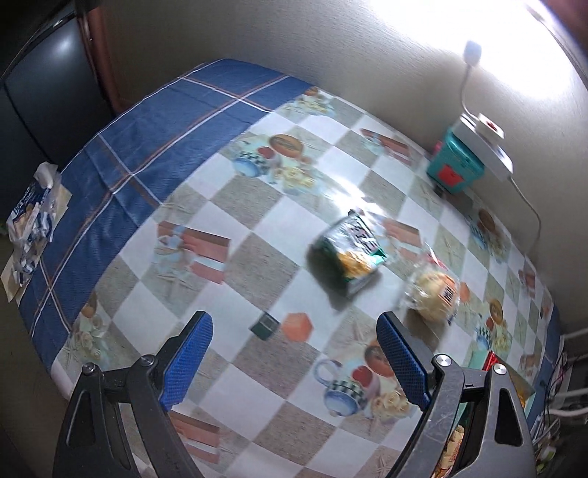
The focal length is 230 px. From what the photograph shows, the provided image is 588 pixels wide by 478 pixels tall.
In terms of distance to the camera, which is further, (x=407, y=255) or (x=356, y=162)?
(x=356, y=162)

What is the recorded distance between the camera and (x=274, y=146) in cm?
29.6

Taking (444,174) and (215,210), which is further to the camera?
(444,174)

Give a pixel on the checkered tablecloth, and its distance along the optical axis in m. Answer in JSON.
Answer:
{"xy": [257, 205], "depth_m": 0.259}

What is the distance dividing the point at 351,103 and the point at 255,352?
0.453 m

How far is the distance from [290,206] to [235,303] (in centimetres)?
12.8

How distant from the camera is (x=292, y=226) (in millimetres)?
257

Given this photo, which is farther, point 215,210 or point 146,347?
point 215,210

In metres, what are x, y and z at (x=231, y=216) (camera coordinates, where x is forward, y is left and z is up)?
(0.251, 0.070, 0.042)

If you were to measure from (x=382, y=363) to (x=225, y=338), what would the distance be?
0.561ft

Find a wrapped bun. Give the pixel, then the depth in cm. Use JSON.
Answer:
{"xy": [436, 293], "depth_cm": 20.1}

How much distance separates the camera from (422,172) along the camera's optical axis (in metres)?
0.327

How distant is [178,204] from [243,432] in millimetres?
269

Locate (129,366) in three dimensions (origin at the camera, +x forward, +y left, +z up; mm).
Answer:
(175, 179, -124)

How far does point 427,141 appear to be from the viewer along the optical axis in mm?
336

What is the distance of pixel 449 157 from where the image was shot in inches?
10.53

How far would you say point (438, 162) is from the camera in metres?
0.293

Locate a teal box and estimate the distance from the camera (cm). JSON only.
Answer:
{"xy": [455, 162], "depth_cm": 26.4}

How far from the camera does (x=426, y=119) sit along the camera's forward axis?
0.996 ft

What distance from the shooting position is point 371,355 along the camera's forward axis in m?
0.218

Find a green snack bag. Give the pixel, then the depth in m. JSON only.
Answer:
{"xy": [345, 253], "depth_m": 0.224}
